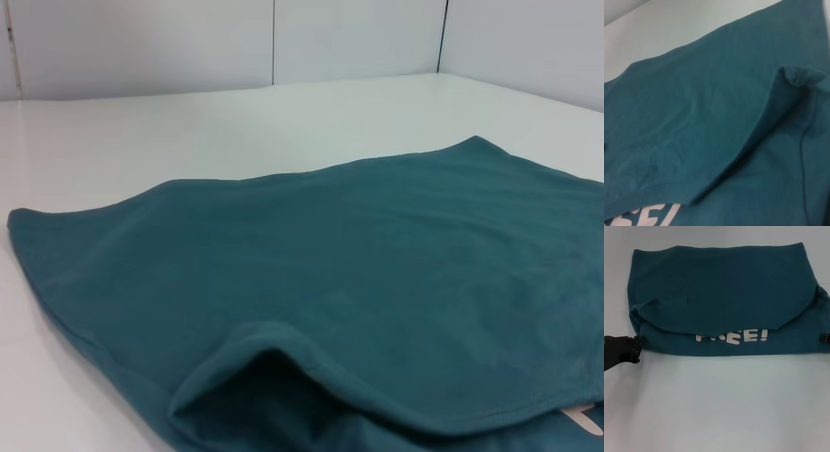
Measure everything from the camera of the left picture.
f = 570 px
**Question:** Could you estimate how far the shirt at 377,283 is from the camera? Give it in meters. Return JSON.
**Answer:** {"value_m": 0.392}

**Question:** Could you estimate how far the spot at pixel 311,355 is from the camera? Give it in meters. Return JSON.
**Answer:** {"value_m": 0.284}

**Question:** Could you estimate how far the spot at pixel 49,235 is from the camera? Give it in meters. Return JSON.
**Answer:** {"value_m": 0.435}

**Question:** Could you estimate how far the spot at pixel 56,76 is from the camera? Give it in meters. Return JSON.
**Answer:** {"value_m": 0.824}

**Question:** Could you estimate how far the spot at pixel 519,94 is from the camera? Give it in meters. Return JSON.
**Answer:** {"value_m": 1.007}

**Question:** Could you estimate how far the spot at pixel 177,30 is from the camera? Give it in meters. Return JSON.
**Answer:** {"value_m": 0.879}

